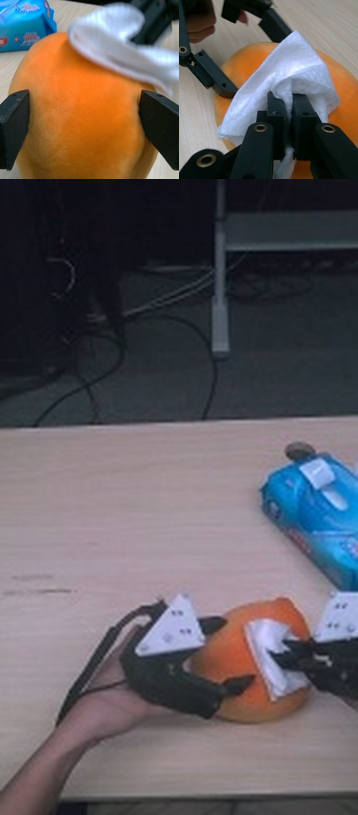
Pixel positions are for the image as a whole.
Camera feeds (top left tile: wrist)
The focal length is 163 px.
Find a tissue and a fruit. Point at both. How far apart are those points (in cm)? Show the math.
Tissue: pixel (120, 41), depth: about 8.9 cm
Fruit: pixel (76, 74), depth: about 9.2 cm
Offset across the image: about 3.0 cm
Depth offset = 9.2 - 8.9 = 0.3 cm
Straight-line distance = sqrt(offset across the image^2 + depth offset^2) = sqrt(3.0^2 + 0.3^2) = 3.0 cm
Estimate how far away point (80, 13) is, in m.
0.39
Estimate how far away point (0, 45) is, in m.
0.26
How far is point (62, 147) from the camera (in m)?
0.08
